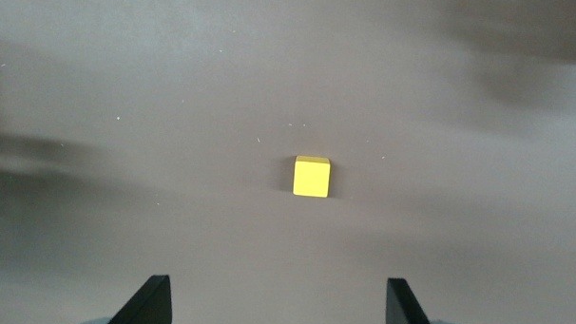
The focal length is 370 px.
**Question:** Left or right of the claw is the block?
**Answer:** right

**Question:** Would a 60 cm advance of the TCP along its approach vector fall short of the block? True or false?
**Answer:** false

